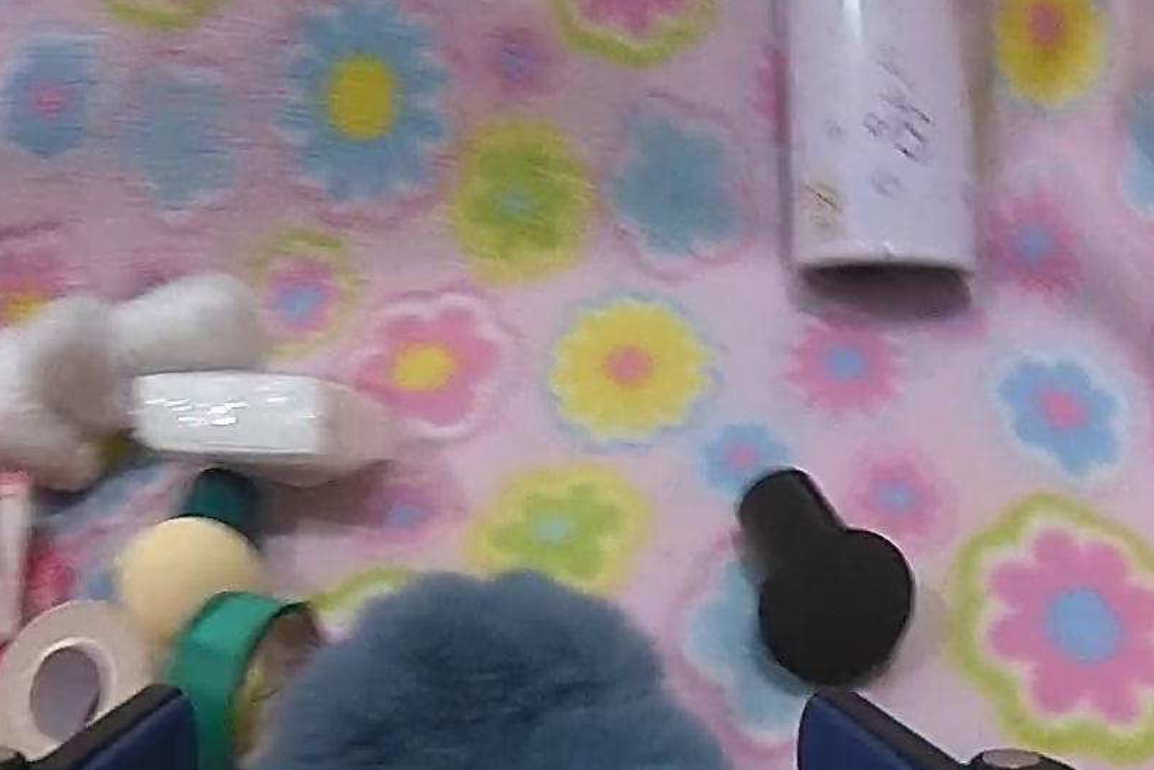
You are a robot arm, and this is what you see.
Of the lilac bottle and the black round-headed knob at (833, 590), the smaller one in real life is the black round-headed knob.
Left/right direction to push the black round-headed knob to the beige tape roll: left.
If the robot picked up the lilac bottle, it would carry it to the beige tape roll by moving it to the left in the frame.
